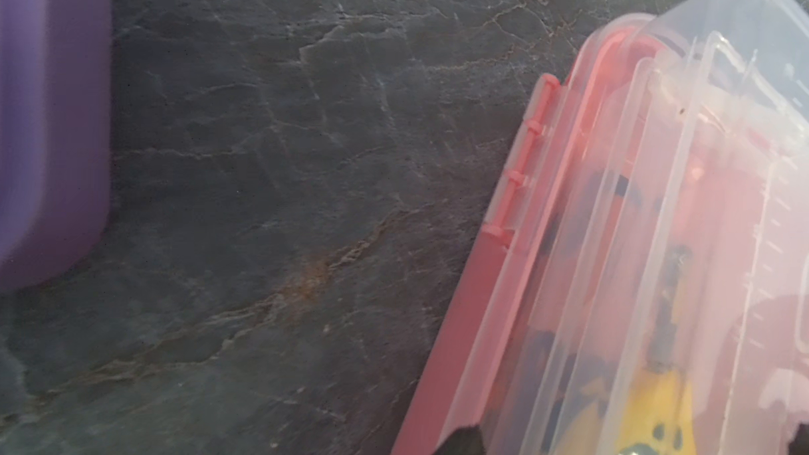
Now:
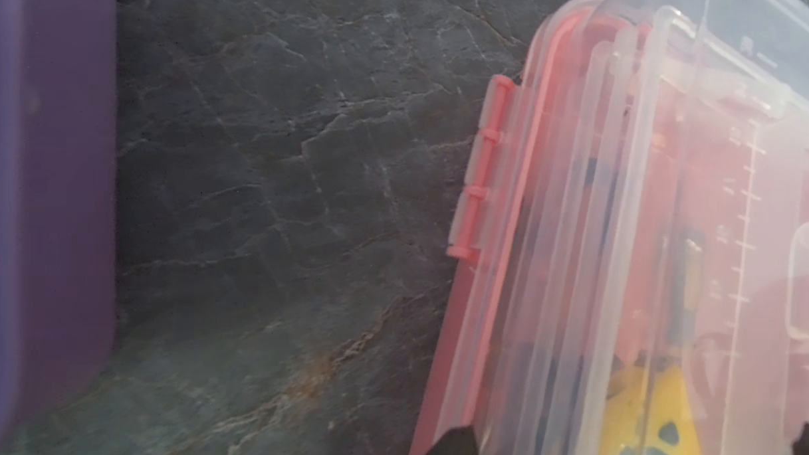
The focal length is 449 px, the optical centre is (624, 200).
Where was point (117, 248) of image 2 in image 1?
[110, 132]
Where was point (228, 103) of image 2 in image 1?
[225, 1]
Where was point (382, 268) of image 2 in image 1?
[379, 180]
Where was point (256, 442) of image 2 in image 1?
[251, 338]
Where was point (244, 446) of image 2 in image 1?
[238, 341]
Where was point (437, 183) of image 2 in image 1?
[433, 104]
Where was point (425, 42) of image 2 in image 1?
out of view
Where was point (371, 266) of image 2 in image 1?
[368, 177]
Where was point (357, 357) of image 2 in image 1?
[354, 264]
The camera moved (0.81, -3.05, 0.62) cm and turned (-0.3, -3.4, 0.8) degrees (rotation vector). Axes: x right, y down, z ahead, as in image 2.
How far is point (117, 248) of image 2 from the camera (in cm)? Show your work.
In image 1: (110, 132)
Lens distortion: small
Without the rotation = (110, 132) rotated by (0.3, 3.4, -0.8) degrees = (167, 140)
Shift in y = 140 - 248 = -108 px
Pixels from centre = 140 - 200 = -60 px
Depth = (focal length * move down - pixels from centre * move ahead) / shift = (449 * (-3.05) - (-60) * 0.62) / (-108) = (-1369.45 - (-37.2)) / (-108) = -1332.25 / (-108) = 12.3 cm
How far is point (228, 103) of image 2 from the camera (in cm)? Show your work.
In image 1: (225, 1)
Lens distortion: small, but non-square pixels can throw off triangulation
Depth by eye: about 14.9 cm
